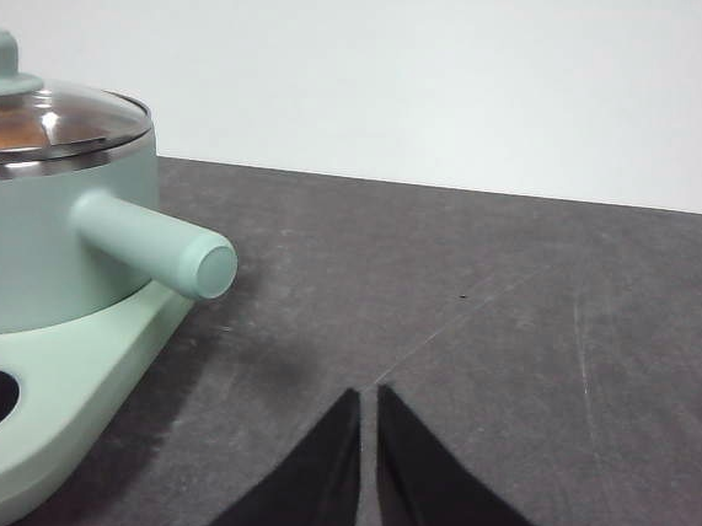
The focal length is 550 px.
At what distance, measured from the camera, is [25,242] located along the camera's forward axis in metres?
0.268

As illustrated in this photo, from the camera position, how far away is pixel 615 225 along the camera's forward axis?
26.02 inches

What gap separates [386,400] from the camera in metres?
0.111

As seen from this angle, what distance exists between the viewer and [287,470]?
0.086 meters

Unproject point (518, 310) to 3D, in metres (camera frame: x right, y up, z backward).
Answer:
(0.140, -0.040, -0.459)

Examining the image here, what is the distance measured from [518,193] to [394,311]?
0.364 metres

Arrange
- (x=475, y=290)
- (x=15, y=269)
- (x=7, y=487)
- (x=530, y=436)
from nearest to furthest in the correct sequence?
(x=7, y=487)
(x=15, y=269)
(x=530, y=436)
(x=475, y=290)

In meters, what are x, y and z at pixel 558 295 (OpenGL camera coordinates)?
(0.184, -0.029, -0.487)

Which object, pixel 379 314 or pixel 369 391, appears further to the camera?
pixel 379 314

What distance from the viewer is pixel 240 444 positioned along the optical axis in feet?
0.998

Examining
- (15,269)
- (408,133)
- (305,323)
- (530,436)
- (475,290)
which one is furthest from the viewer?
(408,133)

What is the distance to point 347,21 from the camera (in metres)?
0.662

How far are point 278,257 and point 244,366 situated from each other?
0.544ft

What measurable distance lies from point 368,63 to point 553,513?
1.816 ft

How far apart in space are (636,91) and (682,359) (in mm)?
379

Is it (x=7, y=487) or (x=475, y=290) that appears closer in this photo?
(x=7, y=487)

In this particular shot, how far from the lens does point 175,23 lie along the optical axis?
2.251 ft

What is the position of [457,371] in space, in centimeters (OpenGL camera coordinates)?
(7.3, -7.5, -37.7)

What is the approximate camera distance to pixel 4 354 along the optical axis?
268 millimetres

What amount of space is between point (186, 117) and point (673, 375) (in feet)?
2.050

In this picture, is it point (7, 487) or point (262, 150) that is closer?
point (7, 487)

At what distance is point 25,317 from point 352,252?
0.302m

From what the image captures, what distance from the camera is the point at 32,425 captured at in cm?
23.0
